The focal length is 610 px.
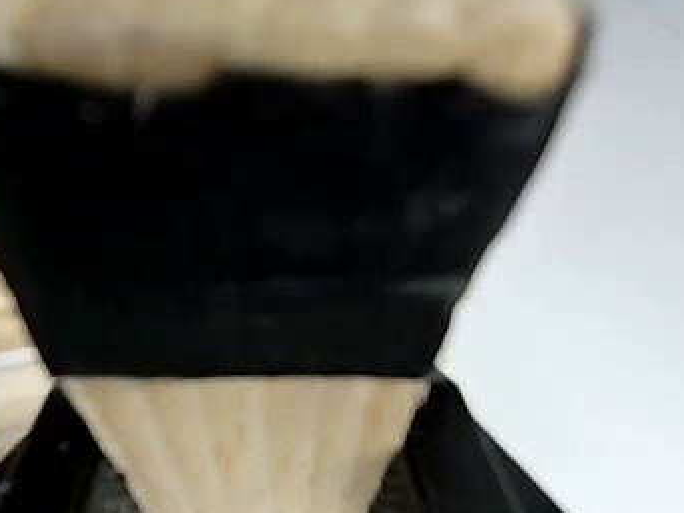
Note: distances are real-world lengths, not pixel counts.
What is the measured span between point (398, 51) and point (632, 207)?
0.38 m

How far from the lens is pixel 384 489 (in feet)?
0.23

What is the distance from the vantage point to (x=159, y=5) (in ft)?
0.12

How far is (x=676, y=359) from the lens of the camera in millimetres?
299

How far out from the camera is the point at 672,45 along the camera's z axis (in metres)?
0.57

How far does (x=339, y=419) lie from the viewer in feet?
0.20

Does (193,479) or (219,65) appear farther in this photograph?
(193,479)

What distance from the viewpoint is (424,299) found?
0.162ft

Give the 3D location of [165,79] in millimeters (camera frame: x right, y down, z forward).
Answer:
(-10, -10, 35)

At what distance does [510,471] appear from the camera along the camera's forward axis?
65 mm

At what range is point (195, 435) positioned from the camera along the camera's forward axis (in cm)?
5.9

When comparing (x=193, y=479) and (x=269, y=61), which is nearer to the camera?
(x=269, y=61)

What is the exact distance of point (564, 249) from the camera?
33.1cm

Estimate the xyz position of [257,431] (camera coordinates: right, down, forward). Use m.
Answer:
(-0.008, 0.018, 0.059)

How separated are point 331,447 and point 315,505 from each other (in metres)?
0.01

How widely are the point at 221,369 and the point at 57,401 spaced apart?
0.088 ft

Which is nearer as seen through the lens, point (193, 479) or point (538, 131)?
point (538, 131)

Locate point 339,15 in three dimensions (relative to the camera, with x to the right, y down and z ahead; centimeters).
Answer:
(0.0, -1.4, 3.6)

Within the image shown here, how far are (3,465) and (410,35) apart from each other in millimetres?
57

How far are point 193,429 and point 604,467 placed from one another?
0.751ft
